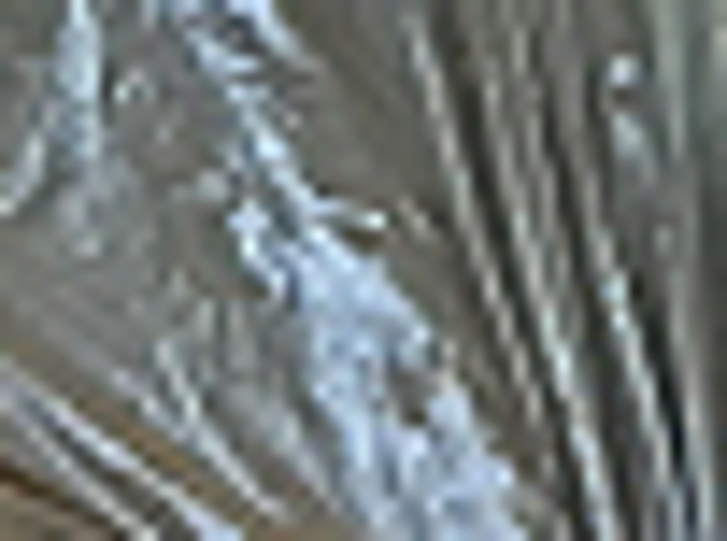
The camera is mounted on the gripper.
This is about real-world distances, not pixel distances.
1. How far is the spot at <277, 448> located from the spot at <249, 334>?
0.5 inches
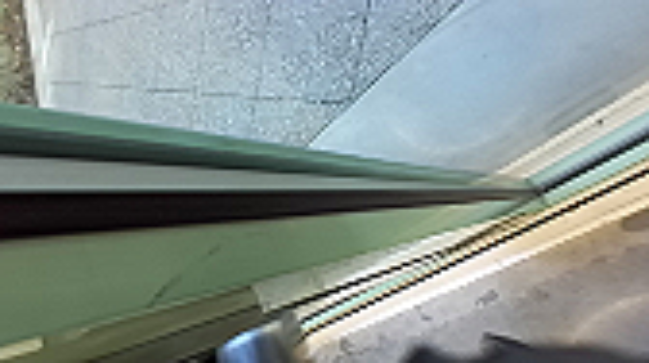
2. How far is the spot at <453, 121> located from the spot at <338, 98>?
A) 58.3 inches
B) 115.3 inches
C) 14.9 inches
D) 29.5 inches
C)
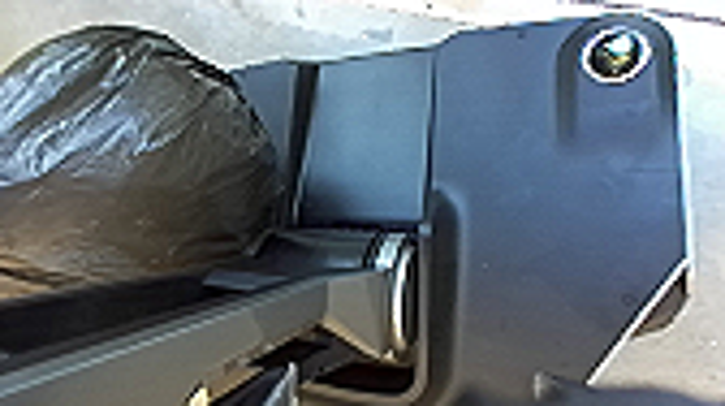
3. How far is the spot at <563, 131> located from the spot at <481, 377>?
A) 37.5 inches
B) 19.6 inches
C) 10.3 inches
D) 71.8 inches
C)
